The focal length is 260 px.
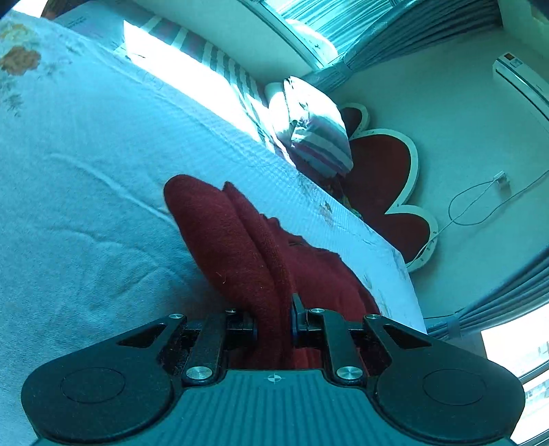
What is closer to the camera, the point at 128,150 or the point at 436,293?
the point at 128,150

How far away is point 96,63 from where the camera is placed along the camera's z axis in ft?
0.630

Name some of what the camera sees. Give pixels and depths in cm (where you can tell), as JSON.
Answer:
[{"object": "dark red knitted garment", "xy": [237, 240]}, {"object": "cable", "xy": [472, 204]}, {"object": "pale bedspread", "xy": [85, 171], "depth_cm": 15.2}, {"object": "air conditioner", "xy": [521, 82]}]

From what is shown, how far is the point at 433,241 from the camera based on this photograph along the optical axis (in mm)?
1244

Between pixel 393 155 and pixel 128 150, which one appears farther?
pixel 393 155

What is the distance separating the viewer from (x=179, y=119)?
0.277 meters

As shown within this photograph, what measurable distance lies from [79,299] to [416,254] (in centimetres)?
149.2

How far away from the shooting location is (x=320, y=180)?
1.522m

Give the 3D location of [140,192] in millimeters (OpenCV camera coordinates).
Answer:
(-110, -37, 189)

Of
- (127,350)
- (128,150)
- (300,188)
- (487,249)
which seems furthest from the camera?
(487,249)

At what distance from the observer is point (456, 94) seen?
1311 mm

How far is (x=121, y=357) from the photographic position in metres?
0.061

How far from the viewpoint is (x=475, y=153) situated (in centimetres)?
119.5

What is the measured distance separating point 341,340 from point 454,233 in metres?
1.543

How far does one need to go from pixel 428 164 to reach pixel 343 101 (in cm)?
90.9

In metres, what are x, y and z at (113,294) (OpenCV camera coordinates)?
(-0.102, 0.036, 0.136)

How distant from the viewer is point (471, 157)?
47.83 inches

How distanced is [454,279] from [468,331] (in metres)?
0.332
